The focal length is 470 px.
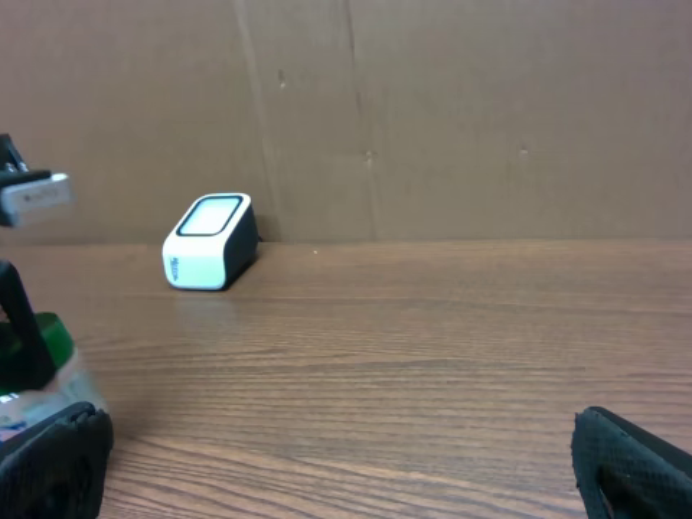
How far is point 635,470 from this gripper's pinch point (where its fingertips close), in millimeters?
50

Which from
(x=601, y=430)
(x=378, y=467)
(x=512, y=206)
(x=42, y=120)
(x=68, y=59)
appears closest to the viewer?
(x=601, y=430)

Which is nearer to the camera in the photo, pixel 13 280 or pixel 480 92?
pixel 13 280

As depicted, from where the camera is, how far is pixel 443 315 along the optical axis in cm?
46.8

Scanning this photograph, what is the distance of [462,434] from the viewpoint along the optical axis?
0.33 m

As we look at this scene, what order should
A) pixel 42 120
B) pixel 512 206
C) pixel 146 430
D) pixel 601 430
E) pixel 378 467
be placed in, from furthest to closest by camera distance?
pixel 42 120 > pixel 512 206 > pixel 146 430 > pixel 378 467 > pixel 601 430

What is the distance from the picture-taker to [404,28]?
535mm

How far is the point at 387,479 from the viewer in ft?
1.00

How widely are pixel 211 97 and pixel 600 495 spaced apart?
662 mm

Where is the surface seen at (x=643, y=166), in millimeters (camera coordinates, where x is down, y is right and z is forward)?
(-106, 339, 524)

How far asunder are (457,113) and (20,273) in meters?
0.70

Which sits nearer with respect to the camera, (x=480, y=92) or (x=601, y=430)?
(x=601, y=430)

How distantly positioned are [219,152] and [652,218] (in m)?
0.57

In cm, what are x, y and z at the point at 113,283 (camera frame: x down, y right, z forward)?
(3.3, -32.4, 65.1)

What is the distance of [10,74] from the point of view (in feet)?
2.41

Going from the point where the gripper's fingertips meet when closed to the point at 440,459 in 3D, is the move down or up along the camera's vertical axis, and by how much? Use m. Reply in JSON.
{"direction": "down", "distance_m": 0.099}

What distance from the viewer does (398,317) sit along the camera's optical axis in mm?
473

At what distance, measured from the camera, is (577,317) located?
0.43 m

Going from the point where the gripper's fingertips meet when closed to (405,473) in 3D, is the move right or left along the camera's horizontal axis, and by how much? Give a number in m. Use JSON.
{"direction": "right", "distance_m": 0.039}

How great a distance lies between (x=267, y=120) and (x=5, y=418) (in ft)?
1.53

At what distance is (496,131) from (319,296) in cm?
28.7

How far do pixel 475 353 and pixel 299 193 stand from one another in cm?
36.2

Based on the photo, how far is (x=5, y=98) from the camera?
2.488 feet

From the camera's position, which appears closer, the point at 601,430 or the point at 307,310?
the point at 601,430

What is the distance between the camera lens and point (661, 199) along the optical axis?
0.53 metres

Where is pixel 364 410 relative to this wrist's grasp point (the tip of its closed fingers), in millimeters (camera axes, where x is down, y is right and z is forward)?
(83, 13, 269)

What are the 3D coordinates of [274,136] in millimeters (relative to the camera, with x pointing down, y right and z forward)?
(-169, -97, 640)
